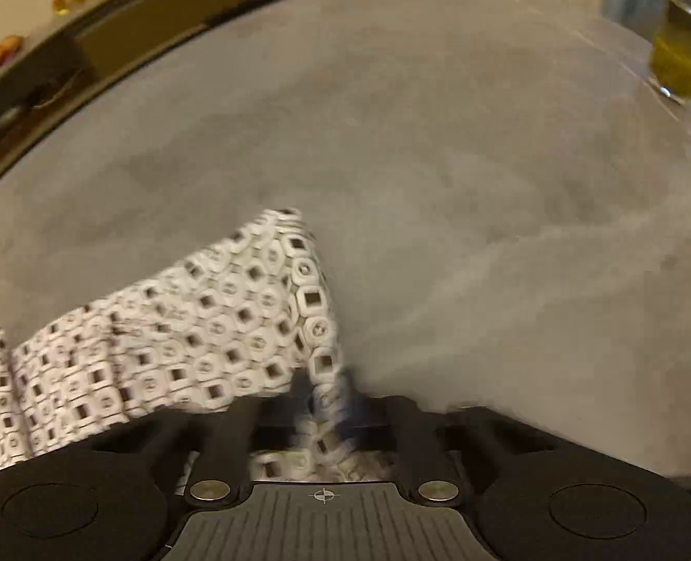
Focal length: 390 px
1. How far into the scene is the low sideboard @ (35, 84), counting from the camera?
99.6 cm
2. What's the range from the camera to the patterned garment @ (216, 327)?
17.7 cm
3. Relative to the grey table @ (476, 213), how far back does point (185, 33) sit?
91.9 cm
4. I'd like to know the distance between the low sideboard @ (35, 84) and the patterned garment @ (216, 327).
163.0 cm
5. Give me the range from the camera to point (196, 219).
23.3 cm
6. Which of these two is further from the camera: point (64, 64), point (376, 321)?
point (64, 64)
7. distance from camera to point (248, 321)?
17.8 cm
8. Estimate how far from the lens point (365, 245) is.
21.7 cm
